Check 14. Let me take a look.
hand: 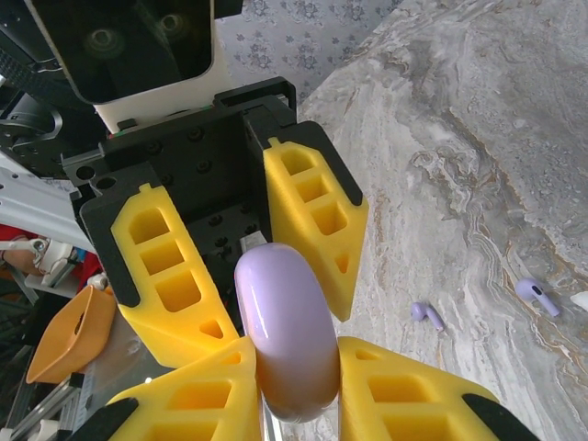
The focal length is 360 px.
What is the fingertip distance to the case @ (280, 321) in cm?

2.1 cm

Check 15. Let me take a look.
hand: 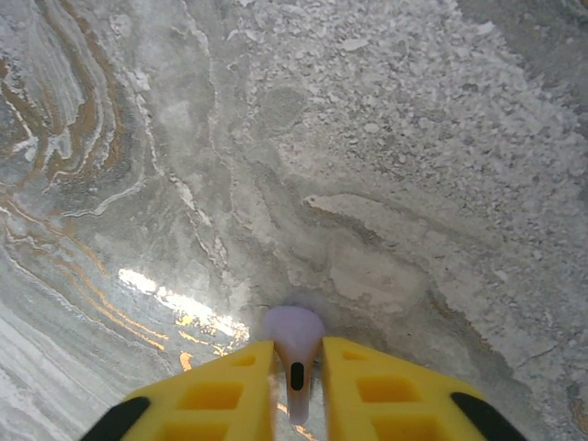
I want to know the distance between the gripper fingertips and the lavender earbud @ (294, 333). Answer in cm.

0.6 cm

